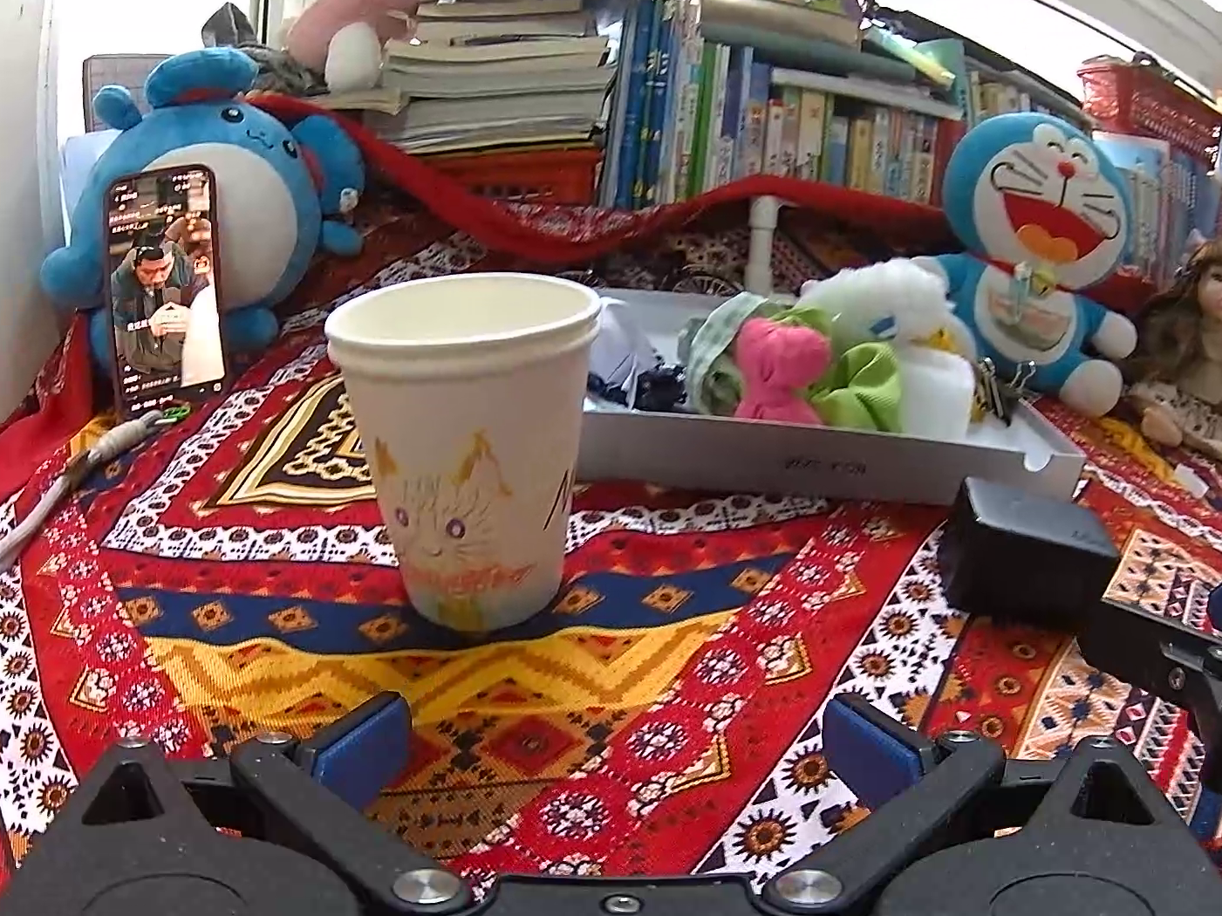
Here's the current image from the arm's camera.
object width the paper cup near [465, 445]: 63 mm
